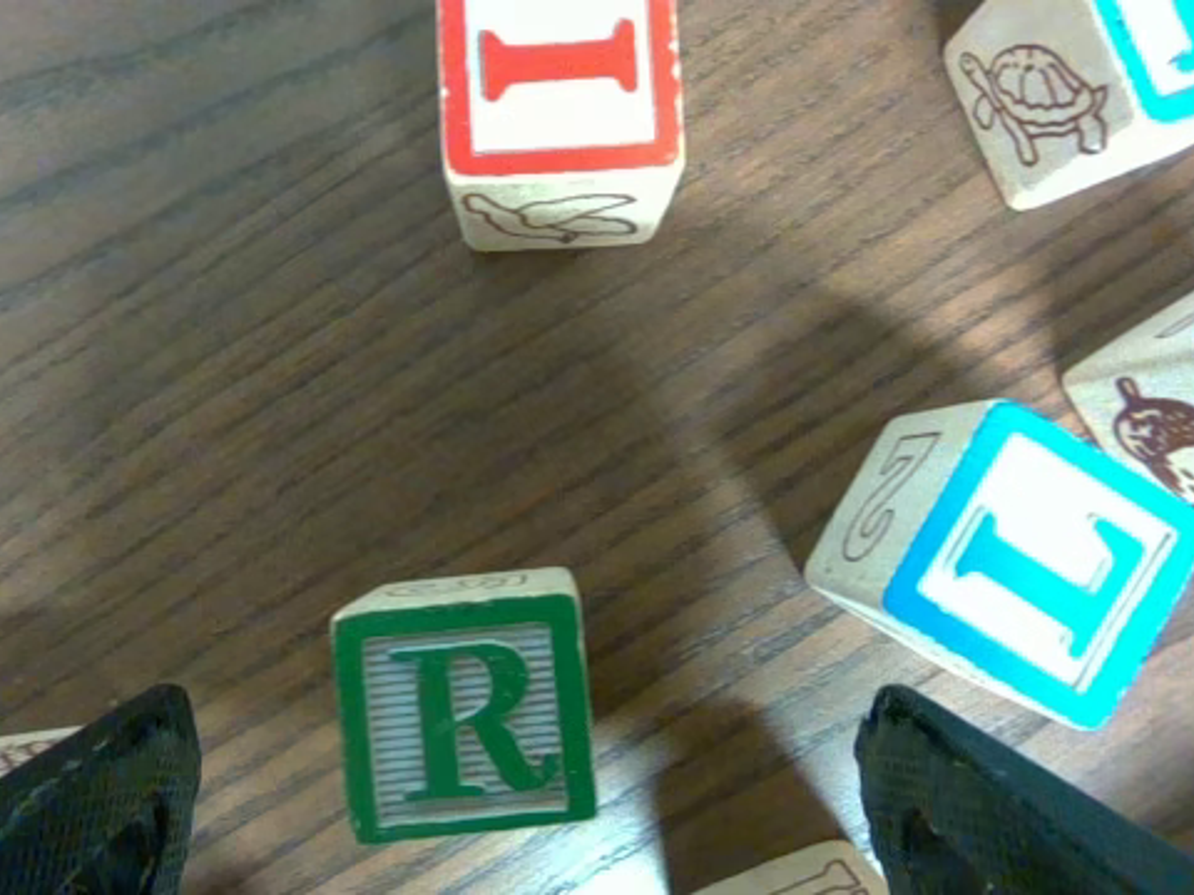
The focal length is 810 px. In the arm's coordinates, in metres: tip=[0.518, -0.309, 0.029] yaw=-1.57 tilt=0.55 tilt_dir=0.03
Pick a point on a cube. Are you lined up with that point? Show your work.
Cube: at (1008, 550)
Where the gripper would land: (513, 734)
Gap right in the image ≈ 0.058 m
Gap up in the image ≈ 0.022 m
Image right, in the arm's axes = (cos(yaw), sin(yaw)) = (cos(-1.57), sin(-1.57)) = (0.001, -1.000)
Image up, in the arm's axes = (-sin(yaw), cos(yaw)) = (1.000, 0.001)
Move = gap right × image right + gap up × image up = 0.058 × (0.001, -1.000) + 0.022 × (1.000, 0.001) = (0.022, -0.058) m
Target = tip + move = (0.518, -0.309) + (0.022, -0.058) = (0.540, -0.367) m
Length of the move = √(0.022² + (-0.058)²) = 0.062 m
Lined up (within 0.02 m)? 0.062 ≥ 0.02, so no
